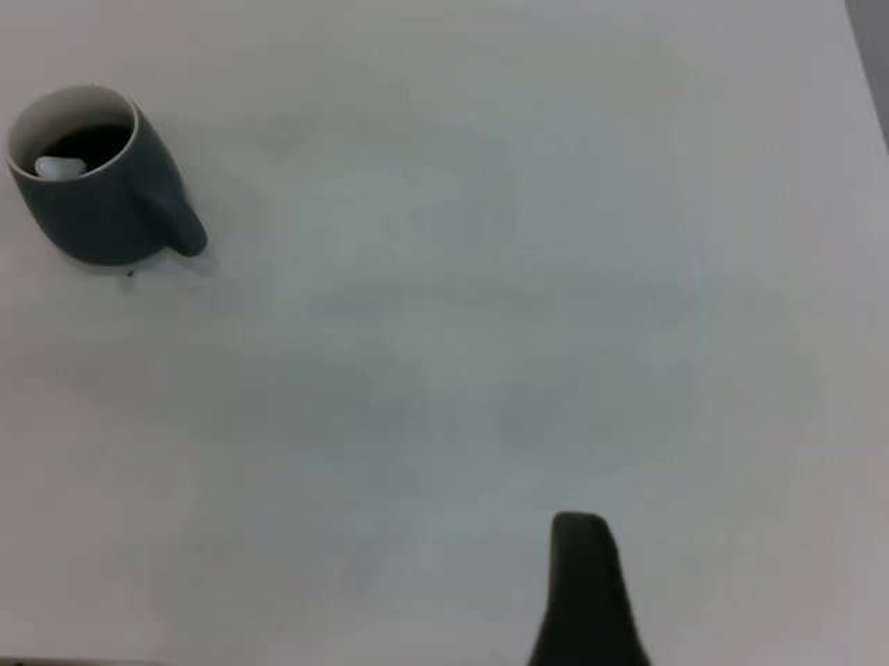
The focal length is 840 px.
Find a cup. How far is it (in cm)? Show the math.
Position in the image: (104, 208)
Edges: (54, 92), (138, 259)
Apparent span = sqrt((138 - 54)^2 + (259 - 92)^2) = 187 px
Physical span: about 11.6 cm
Distance from the camera = focal length * physical span / apparent span = 840 * 11.6 / 187 = 52.1 cm
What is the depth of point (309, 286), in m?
0.55
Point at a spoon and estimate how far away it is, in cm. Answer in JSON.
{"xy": [57, 169], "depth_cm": 51.2}
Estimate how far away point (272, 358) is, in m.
0.52
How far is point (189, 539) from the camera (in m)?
0.47
